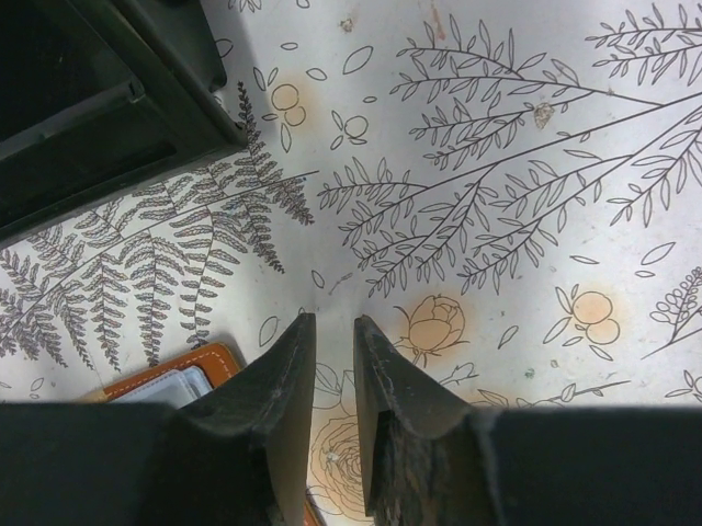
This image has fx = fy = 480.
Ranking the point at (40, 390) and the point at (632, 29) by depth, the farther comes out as the point at (40, 390).
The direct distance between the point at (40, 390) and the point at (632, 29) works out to 24.0cm.
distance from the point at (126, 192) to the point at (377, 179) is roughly 7.3cm
